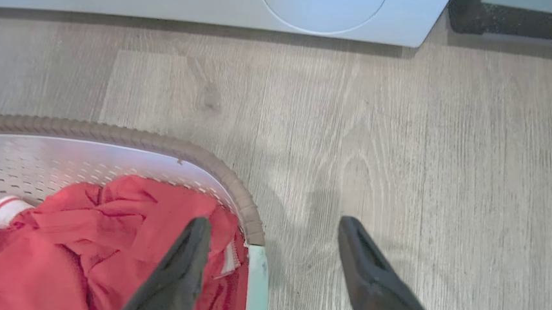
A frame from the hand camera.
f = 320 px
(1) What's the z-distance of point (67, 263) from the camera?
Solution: 245 millimeters.
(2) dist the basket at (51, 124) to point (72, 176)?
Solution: 68 millimeters.
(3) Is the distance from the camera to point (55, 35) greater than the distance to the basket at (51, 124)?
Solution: Yes.
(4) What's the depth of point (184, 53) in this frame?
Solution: 378 millimeters.
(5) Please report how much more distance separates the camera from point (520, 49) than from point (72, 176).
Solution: 112 millimeters.
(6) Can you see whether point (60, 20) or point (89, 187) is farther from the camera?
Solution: Point (60, 20).
